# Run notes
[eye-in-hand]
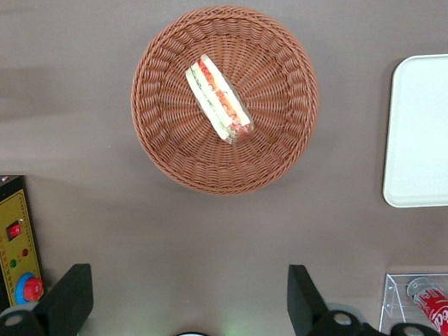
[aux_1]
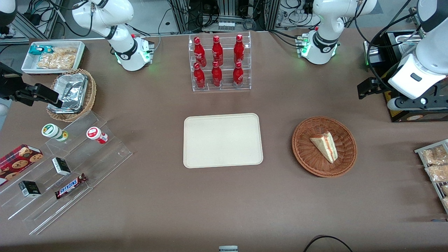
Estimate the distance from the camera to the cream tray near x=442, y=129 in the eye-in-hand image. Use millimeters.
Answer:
570 mm.
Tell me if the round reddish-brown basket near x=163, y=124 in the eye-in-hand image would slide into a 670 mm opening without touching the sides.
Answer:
Yes.
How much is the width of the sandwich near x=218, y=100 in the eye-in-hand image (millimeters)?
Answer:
50 mm.
